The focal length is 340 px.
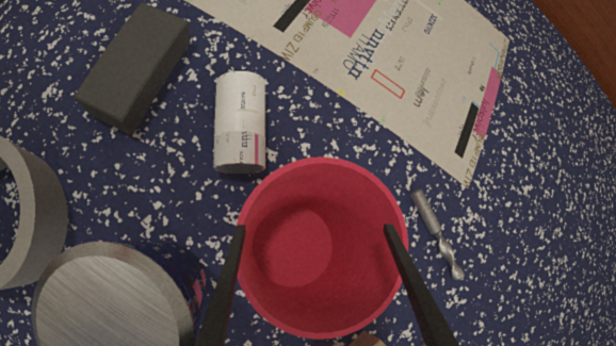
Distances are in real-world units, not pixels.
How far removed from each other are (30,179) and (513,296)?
390mm

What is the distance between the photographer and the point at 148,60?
7.75 inches

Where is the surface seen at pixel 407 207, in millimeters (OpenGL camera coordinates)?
(78, -27, -259)

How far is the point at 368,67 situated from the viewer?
27.5 cm

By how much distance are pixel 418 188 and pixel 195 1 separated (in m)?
0.237

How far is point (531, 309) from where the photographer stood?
277 millimetres

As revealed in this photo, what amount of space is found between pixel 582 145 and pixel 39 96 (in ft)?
1.907

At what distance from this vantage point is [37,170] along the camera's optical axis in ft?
0.537

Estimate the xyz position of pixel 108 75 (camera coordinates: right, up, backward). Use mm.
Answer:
(-128, 63, -188)

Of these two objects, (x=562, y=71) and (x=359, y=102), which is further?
(x=562, y=71)

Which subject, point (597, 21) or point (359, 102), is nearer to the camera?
point (359, 102)

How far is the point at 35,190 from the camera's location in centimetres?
15.1

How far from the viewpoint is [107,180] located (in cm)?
20.5

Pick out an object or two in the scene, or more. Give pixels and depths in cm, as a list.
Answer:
- cup (320,248): 23.1 cm
- block (134,67): 19.4 cm
- battery (240,124): 20.3 cm
- can (119,302): 8.0 cm

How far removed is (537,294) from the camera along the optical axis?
282mm

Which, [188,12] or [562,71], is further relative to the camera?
[562,71]

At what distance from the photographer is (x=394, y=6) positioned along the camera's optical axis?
0.982 feet

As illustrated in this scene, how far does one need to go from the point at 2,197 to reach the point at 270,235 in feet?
0.664
